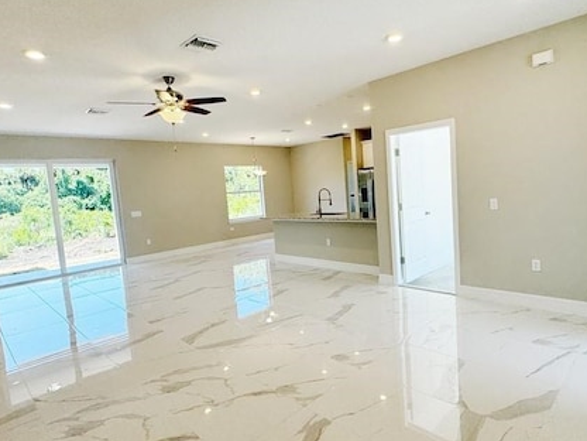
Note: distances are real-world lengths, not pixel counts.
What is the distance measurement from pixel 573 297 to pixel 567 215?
2.56ft

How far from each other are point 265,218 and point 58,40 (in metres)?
7.86

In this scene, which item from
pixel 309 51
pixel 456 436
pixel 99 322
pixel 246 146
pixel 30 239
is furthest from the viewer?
pixel 246 146

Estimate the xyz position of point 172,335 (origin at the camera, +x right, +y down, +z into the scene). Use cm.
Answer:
(-117, 113, 370)

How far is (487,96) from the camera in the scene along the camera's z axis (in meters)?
3.68

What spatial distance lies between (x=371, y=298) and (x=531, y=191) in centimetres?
206

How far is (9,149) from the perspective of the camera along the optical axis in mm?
6902

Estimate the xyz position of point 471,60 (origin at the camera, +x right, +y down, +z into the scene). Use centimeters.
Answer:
(187, -167, 373)

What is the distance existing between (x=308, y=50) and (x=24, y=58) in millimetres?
2558

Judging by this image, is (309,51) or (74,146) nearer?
(309,51)

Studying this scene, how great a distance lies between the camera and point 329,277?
560cm

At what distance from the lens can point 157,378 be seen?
113 inches

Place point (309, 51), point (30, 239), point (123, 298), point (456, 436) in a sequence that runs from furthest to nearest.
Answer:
point (30, 239) → point (123, 298) → point (309, 51) → point (456, 436)

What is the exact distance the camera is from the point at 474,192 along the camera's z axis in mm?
3911

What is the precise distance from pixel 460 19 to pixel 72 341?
471 centimetres

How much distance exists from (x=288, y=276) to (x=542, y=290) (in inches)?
137

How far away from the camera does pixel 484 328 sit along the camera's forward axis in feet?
10.6

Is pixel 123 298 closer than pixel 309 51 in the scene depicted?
No

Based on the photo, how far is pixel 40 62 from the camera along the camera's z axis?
3.57 meters

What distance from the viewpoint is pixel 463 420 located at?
2035 millimetres

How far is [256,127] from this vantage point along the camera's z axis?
7.72m

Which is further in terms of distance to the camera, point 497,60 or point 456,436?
point 497,60

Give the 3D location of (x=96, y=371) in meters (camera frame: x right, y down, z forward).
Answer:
(-1.59, 1.22, 3.11)
